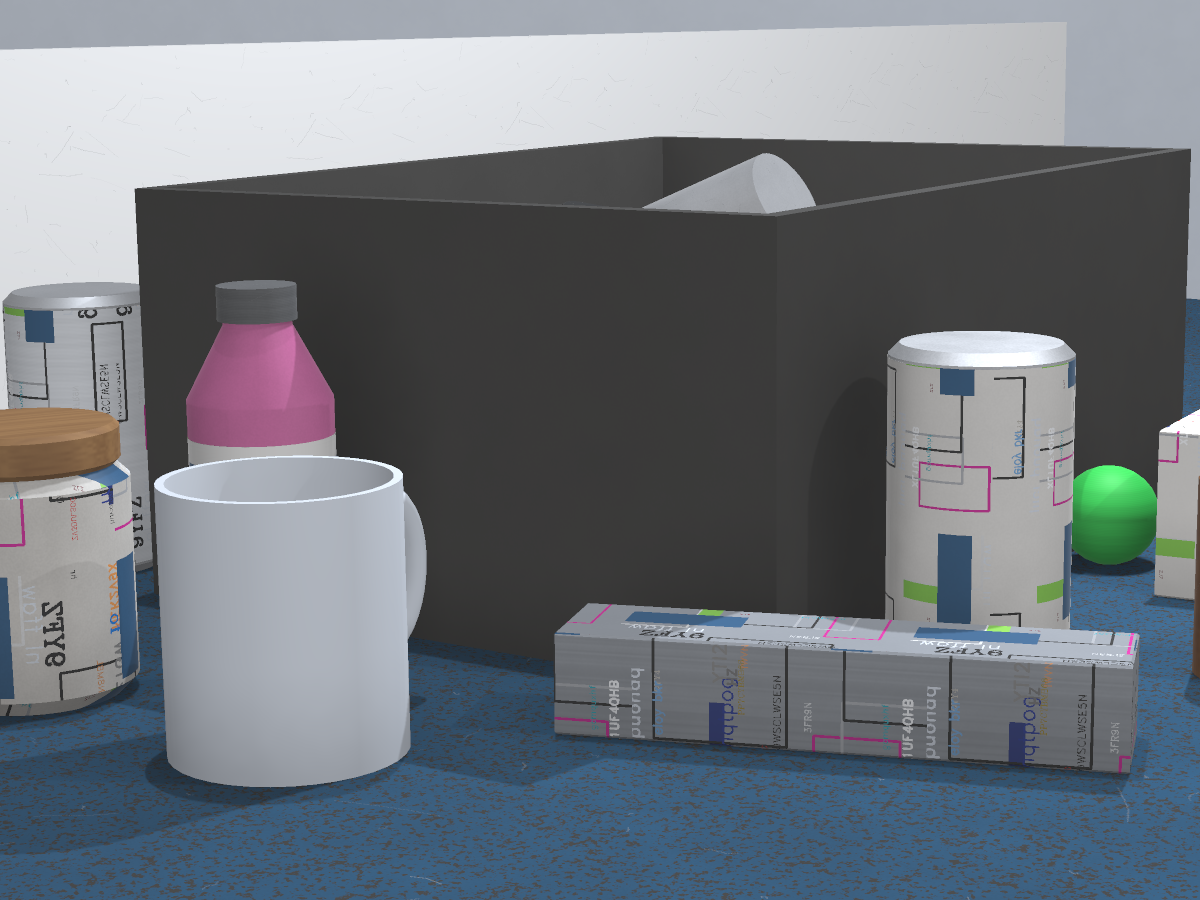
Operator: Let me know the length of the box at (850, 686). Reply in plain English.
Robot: The longest side of the box at (850, 686) is approximately 191 mm.
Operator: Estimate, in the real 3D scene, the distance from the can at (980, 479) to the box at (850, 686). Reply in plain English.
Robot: distance from the can at (980, 479) to the box at (850, 686) is roughly 97 mm
